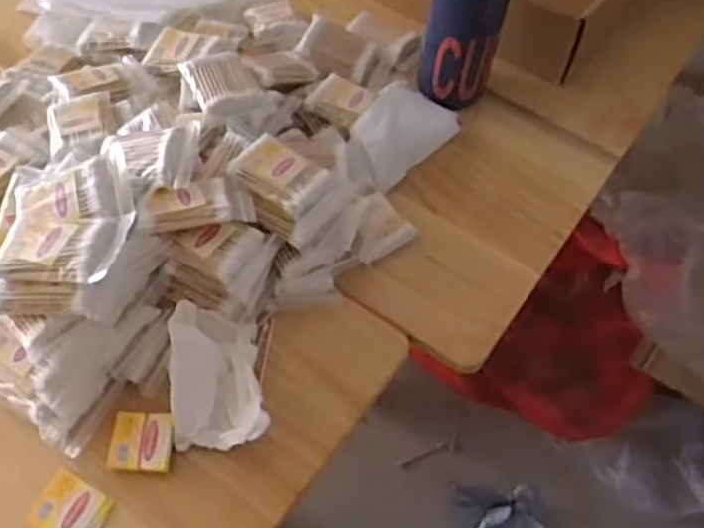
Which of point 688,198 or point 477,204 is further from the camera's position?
point 688,198

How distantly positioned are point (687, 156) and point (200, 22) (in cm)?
60.9

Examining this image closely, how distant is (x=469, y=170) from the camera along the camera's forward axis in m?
0.68

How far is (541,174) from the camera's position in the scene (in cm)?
67.2

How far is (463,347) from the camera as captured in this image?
0.59 m

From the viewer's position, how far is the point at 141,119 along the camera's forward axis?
2.008 ft

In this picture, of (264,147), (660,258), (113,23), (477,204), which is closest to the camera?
(264,147)

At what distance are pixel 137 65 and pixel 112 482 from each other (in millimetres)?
413

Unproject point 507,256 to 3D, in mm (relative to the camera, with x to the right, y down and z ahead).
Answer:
(131, -8, 628)

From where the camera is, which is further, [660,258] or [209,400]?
[660,258]

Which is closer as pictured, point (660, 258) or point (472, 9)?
point (472, 9)

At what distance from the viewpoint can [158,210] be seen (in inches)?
21.04

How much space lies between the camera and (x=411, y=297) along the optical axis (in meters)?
0.61

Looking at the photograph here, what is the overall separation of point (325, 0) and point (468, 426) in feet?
2.10

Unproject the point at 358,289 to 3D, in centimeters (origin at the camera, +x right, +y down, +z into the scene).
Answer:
(0.4, 2.0, 60.1)

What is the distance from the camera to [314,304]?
59.4 centimetres

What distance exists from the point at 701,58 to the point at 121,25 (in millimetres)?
675

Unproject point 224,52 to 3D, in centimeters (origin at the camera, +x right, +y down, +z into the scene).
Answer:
(-12.6, -20.8, 68.3)

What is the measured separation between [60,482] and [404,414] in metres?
0.65

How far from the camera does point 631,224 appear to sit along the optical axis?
2.750 feet

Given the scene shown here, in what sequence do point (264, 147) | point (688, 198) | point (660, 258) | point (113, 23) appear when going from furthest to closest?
1. point (688, 198)
2. point (660, 258)
3. point (113, 23)
4. point (264, 147)

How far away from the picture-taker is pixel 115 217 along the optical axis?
1.665ft

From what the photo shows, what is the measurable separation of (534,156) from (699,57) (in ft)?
1.11
